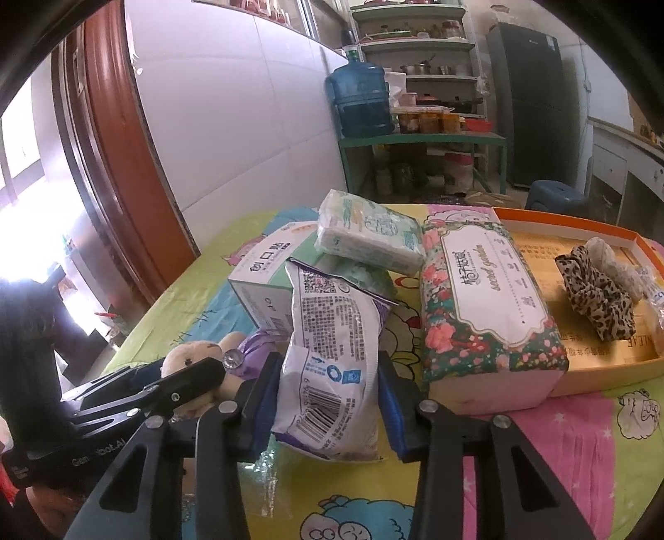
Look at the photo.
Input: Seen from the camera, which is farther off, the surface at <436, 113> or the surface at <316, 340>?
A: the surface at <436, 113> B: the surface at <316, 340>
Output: A: the surface at <436, 113>
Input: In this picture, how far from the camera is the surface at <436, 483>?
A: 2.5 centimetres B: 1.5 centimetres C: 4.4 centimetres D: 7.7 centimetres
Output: C: 4.4 centimetres
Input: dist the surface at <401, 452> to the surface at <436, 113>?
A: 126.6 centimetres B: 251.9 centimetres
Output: A: 126.6 centimetres
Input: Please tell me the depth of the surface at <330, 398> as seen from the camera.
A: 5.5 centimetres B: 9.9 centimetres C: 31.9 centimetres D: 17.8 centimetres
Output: B: 9.9 centimetres
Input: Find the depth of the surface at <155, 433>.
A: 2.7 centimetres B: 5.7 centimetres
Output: B: 5.7 centimetres
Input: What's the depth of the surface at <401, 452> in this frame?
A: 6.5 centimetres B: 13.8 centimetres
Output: A: 6.5 centimetres
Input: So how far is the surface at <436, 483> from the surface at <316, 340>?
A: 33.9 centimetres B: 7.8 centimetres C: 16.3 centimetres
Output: B: 7.8 centimetres
